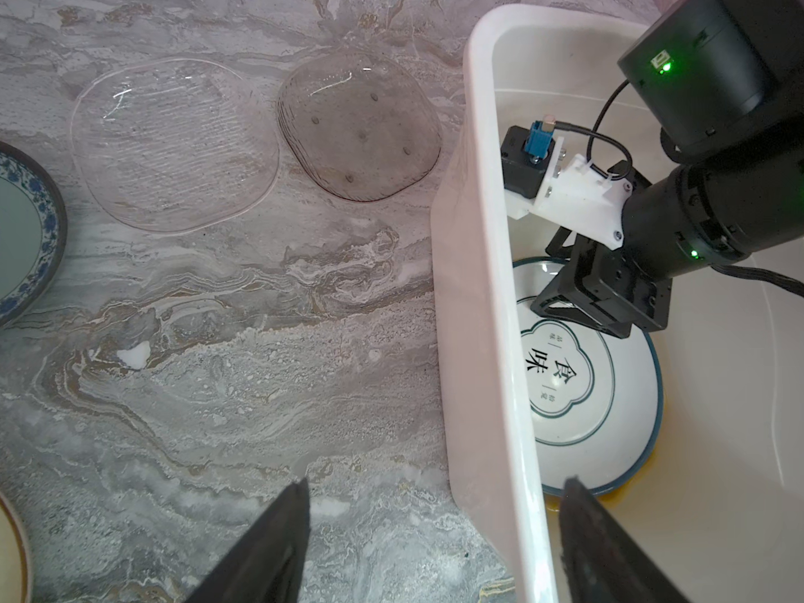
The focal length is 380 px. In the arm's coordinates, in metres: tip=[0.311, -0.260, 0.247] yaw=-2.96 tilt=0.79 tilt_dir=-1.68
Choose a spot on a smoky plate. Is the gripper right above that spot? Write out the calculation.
Smoky plate: pixel (360, 128)
Where the gripper would land: (356, 431)
Gap right in the picture ≈ -0.009 m
Gap up in the picture ≈ 0.265 m
Picture right, in the arm's axes = (cos(yaw), sin(yaw)) = (cos(-2.96), sin(-2.96)) = (-0.984, -0.181)
Picture up, in the arm's axes = (-sin(yaw), cos(yaw)) = (0.181, -0.984)
Move = gap right · picture right + gap up · picture up = -0.009 · (-0.984, -0.181) + 0.265 · (0.181, -0.984) = (0.057, -0.259) m
Target = tip + move = (0.311, -0.260) + (0.057, -0.259) = (0.368, -0.519) m
Distance to move = √(0.057² + (-0.259)²) = 0.265 m
Lined up (within 0.02 m)? 0.265 ≥ 0.02, so no
